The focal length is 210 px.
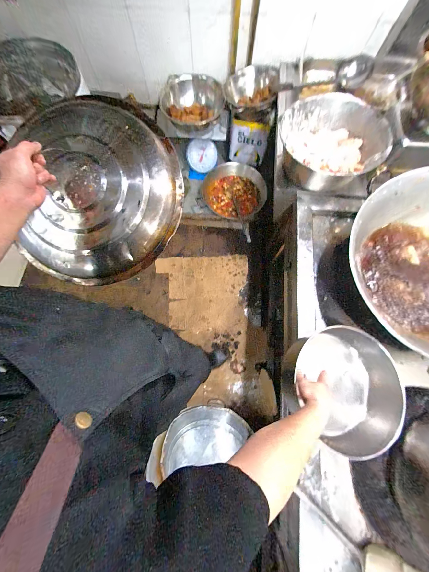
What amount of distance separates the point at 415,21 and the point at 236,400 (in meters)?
2.092

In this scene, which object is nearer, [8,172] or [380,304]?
[8,172]

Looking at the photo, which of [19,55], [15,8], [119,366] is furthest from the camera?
[15,8]

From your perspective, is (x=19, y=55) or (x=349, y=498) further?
(x=19, y=55)

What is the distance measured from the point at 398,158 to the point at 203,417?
1.396 metres

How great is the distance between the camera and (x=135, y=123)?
1.735 ft

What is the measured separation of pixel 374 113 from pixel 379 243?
0.532 meters

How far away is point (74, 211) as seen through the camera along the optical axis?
508mm

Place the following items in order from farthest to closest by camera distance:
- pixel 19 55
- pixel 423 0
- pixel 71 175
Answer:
pixel 19 55 → pixel 423 0 → pixel 71 175

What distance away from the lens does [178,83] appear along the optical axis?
1.308m

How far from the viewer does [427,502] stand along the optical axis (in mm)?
442

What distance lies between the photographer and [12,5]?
1.245 m

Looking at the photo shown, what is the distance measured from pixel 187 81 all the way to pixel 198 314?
1.470 meters

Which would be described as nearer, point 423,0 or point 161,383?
point 161,383

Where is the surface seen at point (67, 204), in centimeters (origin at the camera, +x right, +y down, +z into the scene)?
(-35.2, -19.6, 50.4)

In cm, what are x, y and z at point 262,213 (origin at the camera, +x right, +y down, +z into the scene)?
(34.5, -52.1, 150.8)

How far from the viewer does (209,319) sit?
145.6cm

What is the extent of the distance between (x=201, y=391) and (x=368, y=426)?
929mm

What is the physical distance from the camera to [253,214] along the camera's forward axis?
60.17 inches

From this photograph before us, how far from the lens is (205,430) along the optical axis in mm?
1043

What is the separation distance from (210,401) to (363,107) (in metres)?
1.477

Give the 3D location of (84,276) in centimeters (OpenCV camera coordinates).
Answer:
(-35.1, -2.6, 56.9)

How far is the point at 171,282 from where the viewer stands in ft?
5.053
